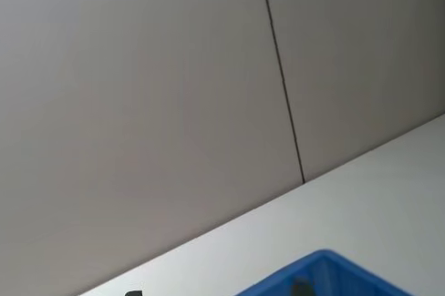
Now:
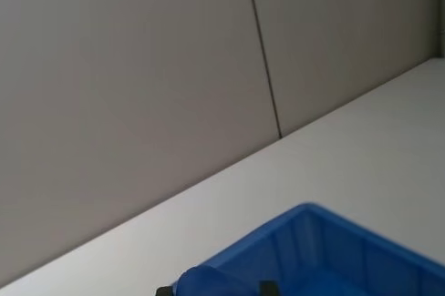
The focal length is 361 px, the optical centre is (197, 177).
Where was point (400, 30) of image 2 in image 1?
[422, 82]
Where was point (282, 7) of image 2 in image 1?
[305, 63]
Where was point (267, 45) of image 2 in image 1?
[291, 96]
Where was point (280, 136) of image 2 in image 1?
[303, 181]
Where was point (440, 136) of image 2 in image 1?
out of view
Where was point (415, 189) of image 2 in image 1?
[433, 240]
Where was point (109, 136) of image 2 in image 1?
[143, 178]
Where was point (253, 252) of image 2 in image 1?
[271, 294]
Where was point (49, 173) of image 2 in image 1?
[87, 210]
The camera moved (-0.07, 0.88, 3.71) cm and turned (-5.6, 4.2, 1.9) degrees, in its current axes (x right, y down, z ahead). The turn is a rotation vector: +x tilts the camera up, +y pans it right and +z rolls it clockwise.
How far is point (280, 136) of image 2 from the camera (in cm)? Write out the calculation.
Match in image 1: (303, 181)
Lens distortion: small
Corrected for the turn = (303, 181) rotated by (5.6, -4.2, -1.9) degrees = (275, 143)
Disparity in y = 143 − 136 = 7 px, too small to triangulate
Depth ≈ 65.1 cm
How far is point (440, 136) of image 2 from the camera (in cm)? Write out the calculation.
Match in image 1: out of view, so can't triangulate
Depth ≈ 50.1 cm
